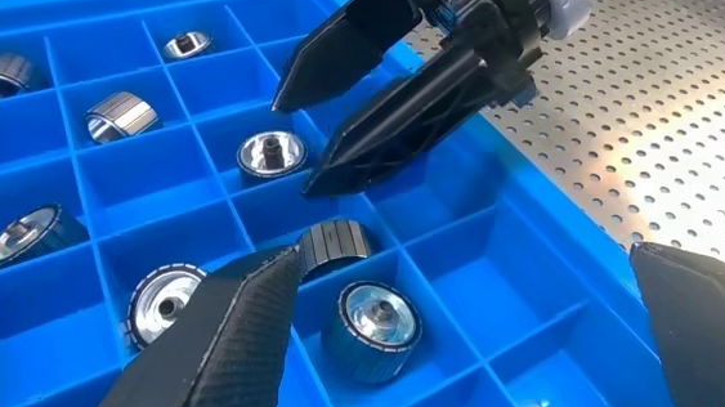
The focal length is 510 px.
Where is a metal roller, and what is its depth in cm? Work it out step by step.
Location: (124, 116)
Edges: (87, 128), (149, 105)
Span in pixels = √((149 − 87)² + (128 − 105)²) = 66 px
Actual span ≈ 3.3 cm
Depth = focal length × actual span ÷ span in pixels = 510 × 3.3 ÷ 66 = 25.5 cm
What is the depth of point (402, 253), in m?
0.203
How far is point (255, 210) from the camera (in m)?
0.225
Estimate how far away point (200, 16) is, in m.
0.316
